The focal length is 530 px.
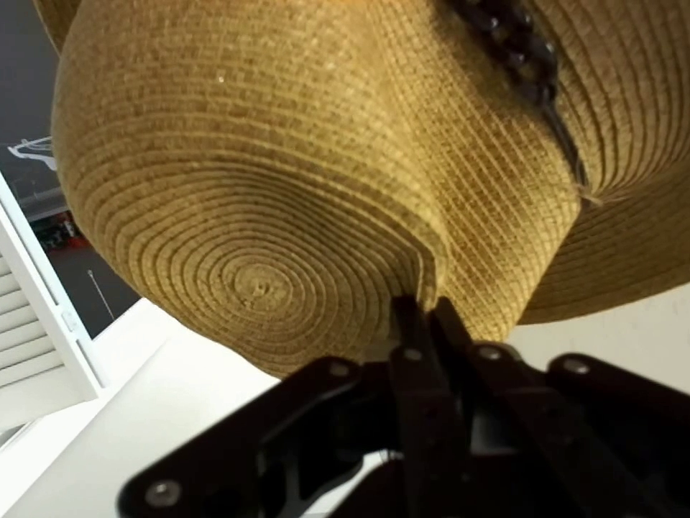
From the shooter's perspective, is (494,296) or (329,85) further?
(494,296)

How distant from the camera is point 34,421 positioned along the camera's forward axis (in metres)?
1.059

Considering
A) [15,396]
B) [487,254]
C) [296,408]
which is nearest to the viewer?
[296,408]

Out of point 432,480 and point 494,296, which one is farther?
point 494,296

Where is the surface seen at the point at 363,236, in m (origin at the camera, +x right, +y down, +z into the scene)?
(0.005, -0.007, 0.152)

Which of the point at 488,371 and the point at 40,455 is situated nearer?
the point at 488,371

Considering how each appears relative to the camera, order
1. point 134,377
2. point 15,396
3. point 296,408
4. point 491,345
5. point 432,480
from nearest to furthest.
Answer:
1. point 432,480
2. point 296,408
3. point 491,345
4. point 15,396
5. point 134,377

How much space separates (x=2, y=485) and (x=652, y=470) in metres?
1.174

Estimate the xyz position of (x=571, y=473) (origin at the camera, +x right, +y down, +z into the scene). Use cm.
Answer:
(3.5, 3.3, 8.2)

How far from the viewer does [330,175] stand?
0.462ft

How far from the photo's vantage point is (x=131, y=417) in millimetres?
1241

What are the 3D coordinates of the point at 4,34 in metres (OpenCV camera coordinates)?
(-1.161, -0.766, 1.770)

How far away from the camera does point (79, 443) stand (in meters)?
1.124

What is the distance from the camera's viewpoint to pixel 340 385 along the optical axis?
0.113 meters

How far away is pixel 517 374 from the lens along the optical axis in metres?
0.118

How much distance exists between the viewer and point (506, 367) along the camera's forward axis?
0.121 m

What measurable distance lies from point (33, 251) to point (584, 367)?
0.965m

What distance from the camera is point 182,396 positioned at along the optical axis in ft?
4.396

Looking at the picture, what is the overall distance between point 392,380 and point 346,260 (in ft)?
0.173

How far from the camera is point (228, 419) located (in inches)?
4.00

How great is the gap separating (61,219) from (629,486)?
206.0 cm

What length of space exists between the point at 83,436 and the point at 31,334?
13.22 inches

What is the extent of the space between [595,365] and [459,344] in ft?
0.101
